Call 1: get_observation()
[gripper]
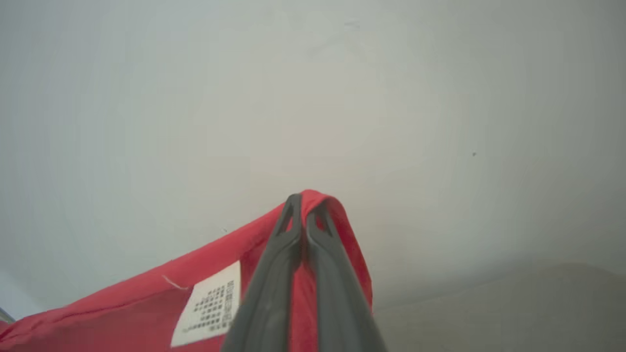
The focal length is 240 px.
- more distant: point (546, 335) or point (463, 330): Point (463, 330).
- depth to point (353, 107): 430mm.
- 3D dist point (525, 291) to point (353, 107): 438mm.
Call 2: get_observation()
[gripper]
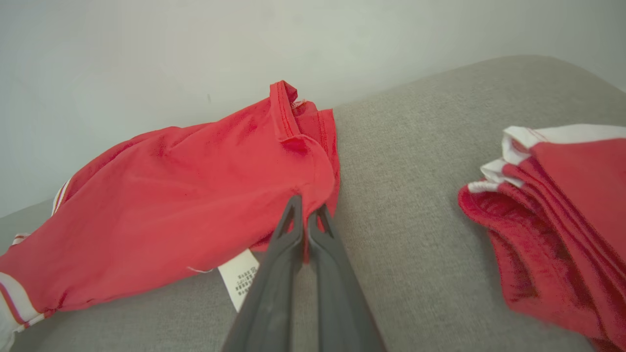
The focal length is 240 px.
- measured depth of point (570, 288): 108mm.
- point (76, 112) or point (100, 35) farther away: Point (76, 112).
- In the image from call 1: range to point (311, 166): 496mm.
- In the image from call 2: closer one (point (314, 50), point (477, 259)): Point (477, 259).
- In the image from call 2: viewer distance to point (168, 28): 333mm.
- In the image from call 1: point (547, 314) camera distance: 345mm.
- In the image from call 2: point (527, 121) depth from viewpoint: 220mm.
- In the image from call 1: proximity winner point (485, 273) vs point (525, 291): Point (525, 291).
